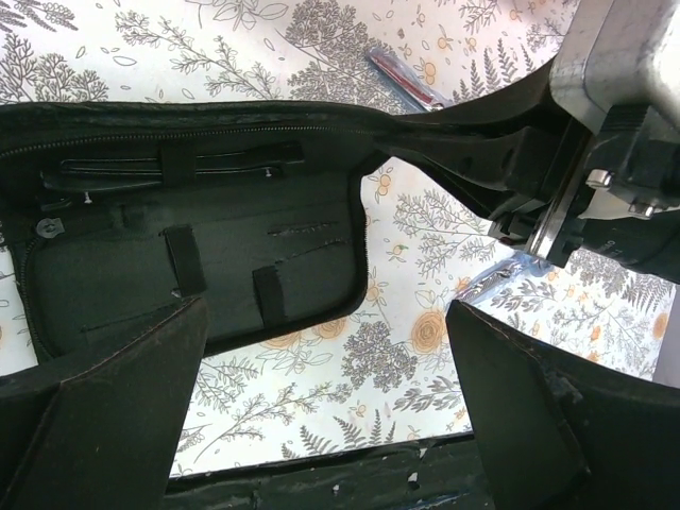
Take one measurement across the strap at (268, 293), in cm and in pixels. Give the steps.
Real size ~ 4.2 cm
Opposite edges: (262, 268), (277, 324)
Size in pixels = sqrt((277 - 262)**2 + (324 - 268)**2) = 58 px
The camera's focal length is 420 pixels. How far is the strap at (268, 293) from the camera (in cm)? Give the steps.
Distance from the camera = focal length * real size / size in pixels = 420 * 4.2 / 58 = 30.4 cm
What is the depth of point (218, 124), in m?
0.182
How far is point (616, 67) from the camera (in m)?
0.085
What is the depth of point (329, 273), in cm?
31.3
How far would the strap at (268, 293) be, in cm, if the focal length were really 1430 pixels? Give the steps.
Distance from the camera = focal length * real size / size in pixels = 1430 * 4.2 / 58 = 103.6 cm
